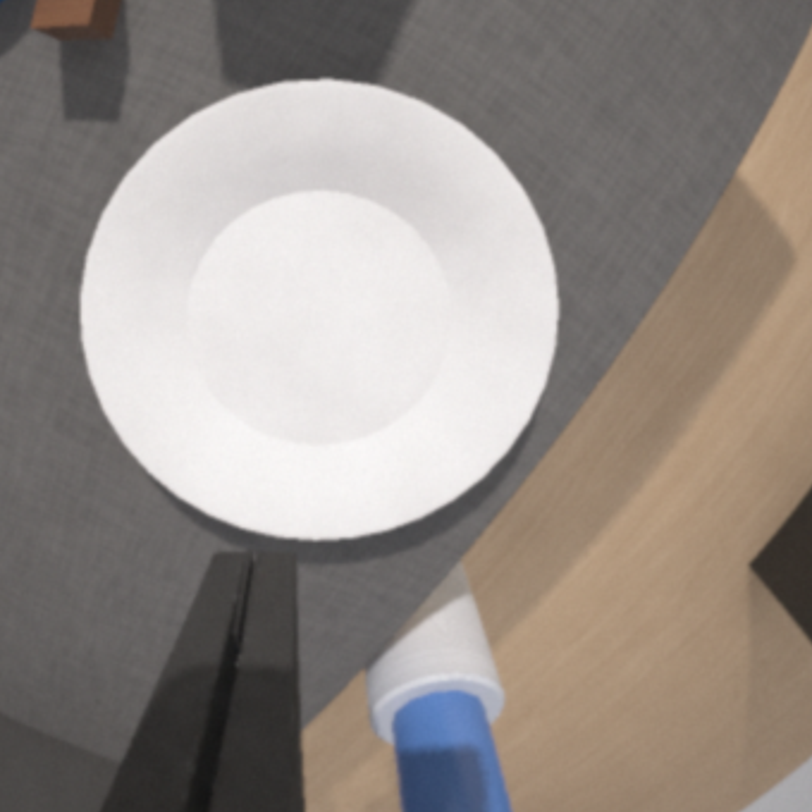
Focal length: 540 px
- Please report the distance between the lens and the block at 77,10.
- 13 centimetres.
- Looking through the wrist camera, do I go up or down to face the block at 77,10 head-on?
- Up.
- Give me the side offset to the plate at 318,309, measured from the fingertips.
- 1 centimetre right.
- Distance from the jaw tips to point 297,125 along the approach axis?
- 12 centimetres.
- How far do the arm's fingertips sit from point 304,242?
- 14 centimetres.
